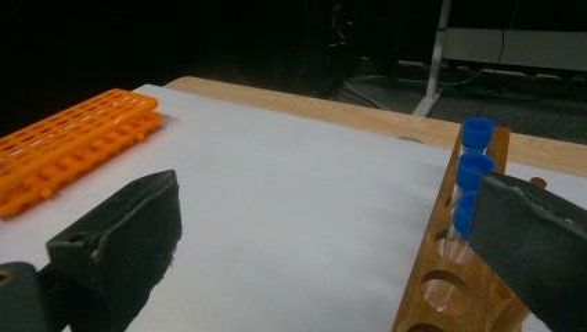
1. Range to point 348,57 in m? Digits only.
1.97
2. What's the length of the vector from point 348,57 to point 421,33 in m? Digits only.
0.46
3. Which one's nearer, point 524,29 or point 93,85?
point 93,85
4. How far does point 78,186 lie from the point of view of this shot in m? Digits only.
0.39
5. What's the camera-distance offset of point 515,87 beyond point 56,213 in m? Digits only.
1.33
